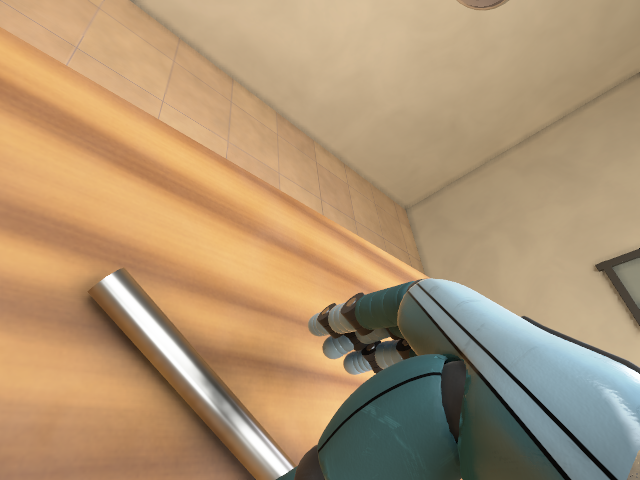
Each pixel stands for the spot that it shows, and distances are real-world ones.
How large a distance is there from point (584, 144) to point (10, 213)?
105.70 inches

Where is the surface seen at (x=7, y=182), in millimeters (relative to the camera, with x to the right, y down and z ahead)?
(-123, -23, 139)

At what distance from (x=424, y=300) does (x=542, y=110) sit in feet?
8.709

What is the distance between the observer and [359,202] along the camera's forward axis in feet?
7.592

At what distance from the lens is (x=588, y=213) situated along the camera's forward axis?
6.503ft

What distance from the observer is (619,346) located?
1690 millimetres

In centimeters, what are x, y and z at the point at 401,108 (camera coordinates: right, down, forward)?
(48.6, -78.4, 211.1)

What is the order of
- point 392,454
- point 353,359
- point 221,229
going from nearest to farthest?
point 392,454 → point 353,359 → point 221,229

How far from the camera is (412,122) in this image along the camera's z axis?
7.224 feet

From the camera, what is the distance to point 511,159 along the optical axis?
2422mm

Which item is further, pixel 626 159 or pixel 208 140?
pixel 626 159

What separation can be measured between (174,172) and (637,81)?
2.806 metres

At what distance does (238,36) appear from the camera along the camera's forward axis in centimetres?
169.2

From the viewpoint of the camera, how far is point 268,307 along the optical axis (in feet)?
0.690

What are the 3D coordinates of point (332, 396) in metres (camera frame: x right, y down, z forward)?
(0.008, 0.095, 0.215)

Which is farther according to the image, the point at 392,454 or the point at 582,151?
the point at 582,151

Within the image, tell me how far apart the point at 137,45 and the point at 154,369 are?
167.4 centimetres

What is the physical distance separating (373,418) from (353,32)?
1964mm

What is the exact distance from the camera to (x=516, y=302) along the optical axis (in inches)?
81.73

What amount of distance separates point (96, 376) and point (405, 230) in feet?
8.768

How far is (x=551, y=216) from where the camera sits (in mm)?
2112

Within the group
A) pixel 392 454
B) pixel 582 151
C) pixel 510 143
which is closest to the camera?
pixel 392 454

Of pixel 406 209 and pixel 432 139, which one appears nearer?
pixel 432 139
